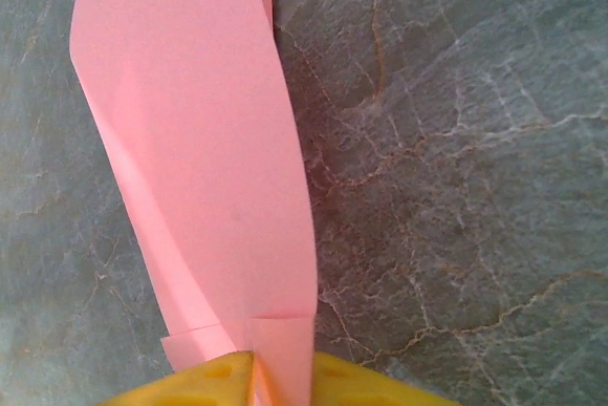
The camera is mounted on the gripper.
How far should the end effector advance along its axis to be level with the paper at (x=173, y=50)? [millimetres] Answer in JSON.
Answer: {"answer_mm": 88}
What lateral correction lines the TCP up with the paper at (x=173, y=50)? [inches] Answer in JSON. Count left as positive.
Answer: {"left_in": 1.5}
